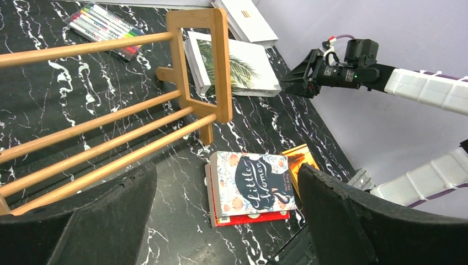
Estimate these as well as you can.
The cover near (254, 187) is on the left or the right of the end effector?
right

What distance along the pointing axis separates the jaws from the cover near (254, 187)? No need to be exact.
16 cm

